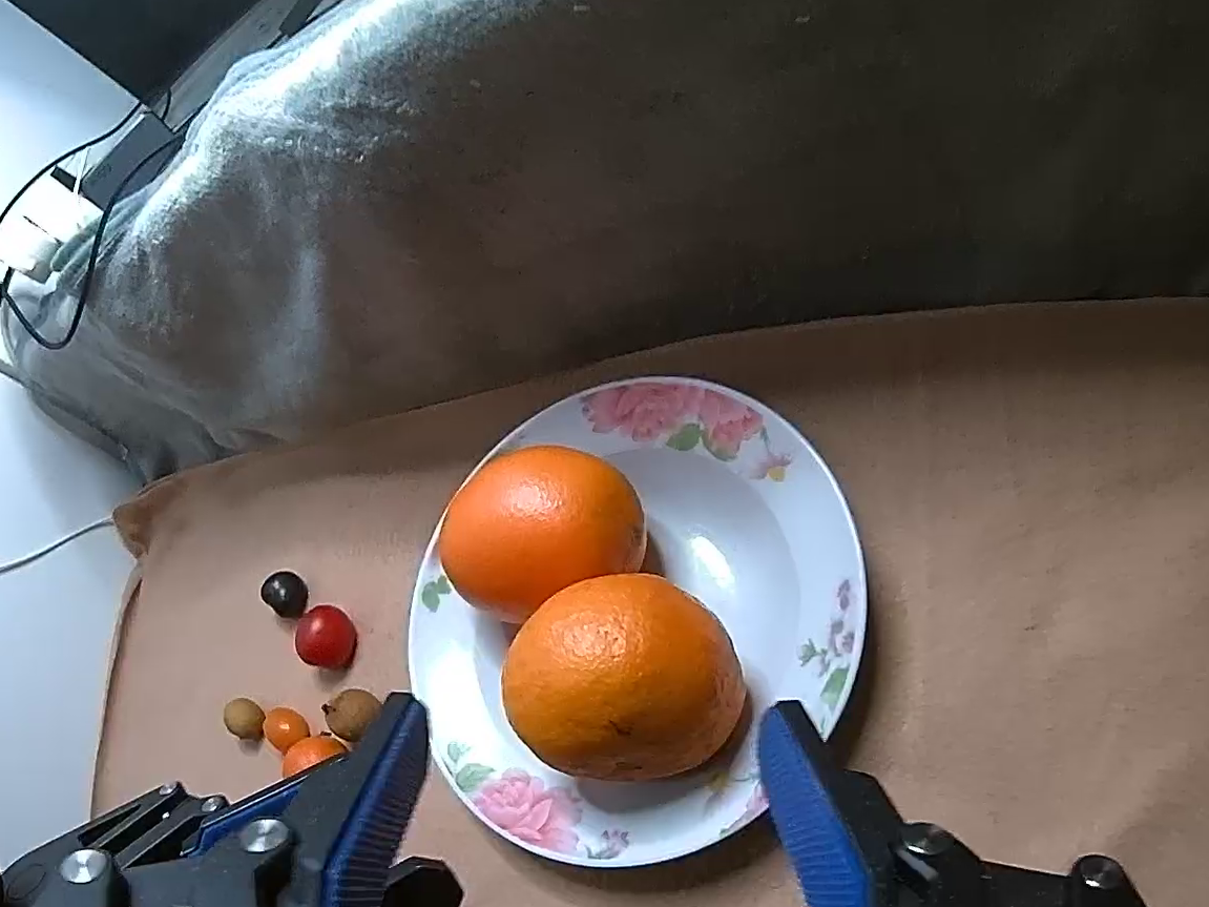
The physical width of the smooth orange located at (622, 679) comes out to 6.8 centimetres.
The picture puts the white floral plate at a depth of 22.6 centimetres.
In the real scene, the smooth orange located at (622, 679) and the red tomato located at (324, 641) are separated by 20.1 centimetres, point to point.
